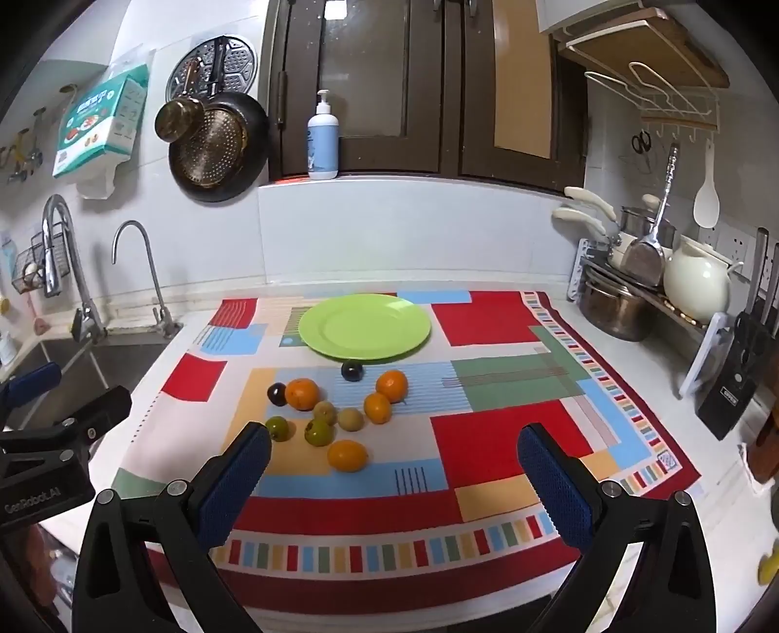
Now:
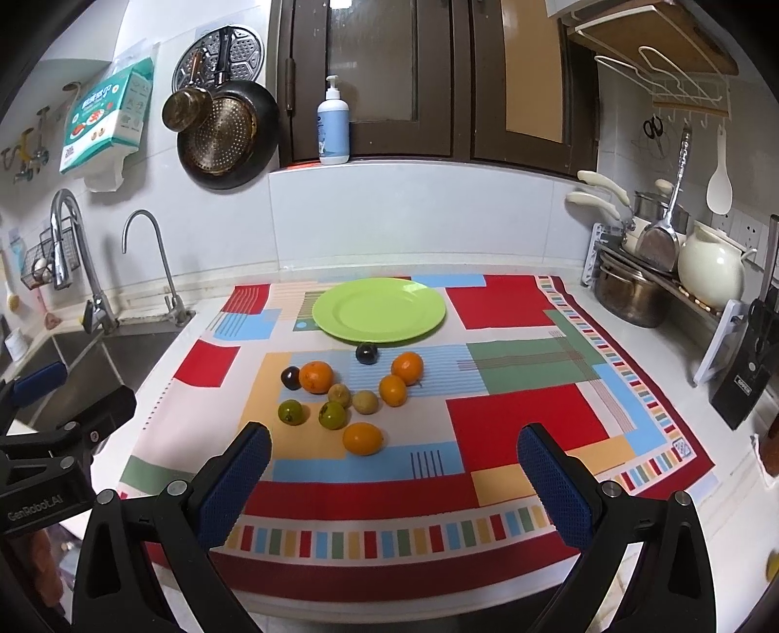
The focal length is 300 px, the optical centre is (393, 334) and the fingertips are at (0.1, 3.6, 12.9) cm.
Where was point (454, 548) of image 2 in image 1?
[439, 562]
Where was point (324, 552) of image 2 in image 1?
[311, 566]
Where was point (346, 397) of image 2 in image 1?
[331, 414]
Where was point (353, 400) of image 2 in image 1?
[338, 417]
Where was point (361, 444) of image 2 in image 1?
[345, 461]
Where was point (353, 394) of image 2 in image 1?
[338, 411]
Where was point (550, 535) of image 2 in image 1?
[534, 549]
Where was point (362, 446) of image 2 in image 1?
[347, 463]
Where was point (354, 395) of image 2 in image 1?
[339, 412]
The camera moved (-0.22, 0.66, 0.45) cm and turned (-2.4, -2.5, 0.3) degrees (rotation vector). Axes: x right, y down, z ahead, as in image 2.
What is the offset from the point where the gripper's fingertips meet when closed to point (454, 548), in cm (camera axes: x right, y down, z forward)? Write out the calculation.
In image 1: (439, 562)
Lens distortion: too large to triangulate
Depth ≈ 19.5 cm
Right of the camera ≈ 5.0 cm
Down from the camera ≈ 17.3 cm
From the fingertips = (right, down, depth) - fingertips = (5.0, 17.3, 19.5) - (0.1, 3.6, 12.9) = (4.9, 13.7, 6.6) cm
Between the fingers? no
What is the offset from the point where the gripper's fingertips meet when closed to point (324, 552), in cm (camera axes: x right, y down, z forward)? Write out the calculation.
In image 1: (311, 566)
Lens distortion: too large to triangulate
Depth ≈ 19.1 cm
Right of the camera ≈ -5.6 cm
Down from the camera ≈ 17.5 cm
From the fingertips = (right, down, depth) - fingertips = (-5.6, 17.5, 19.1) - (0.1, 3.6, 12.9) = (-5.7, 13.9, 6.2) cm
Between the fingers? no
